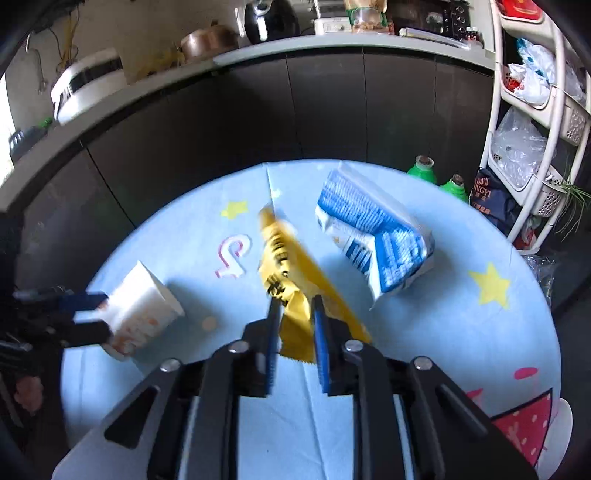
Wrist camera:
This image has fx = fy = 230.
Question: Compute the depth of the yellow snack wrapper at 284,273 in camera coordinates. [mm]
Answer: Maybe 134 millimeters.

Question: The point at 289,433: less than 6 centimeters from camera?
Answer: no

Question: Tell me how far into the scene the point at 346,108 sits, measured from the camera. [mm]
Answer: Maybe 804 millimeters.

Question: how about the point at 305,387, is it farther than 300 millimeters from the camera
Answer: no

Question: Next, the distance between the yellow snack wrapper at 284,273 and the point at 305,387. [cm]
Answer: They're about 7.9 centimeters apart.

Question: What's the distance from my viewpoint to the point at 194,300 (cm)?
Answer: 19.0 centimeters.

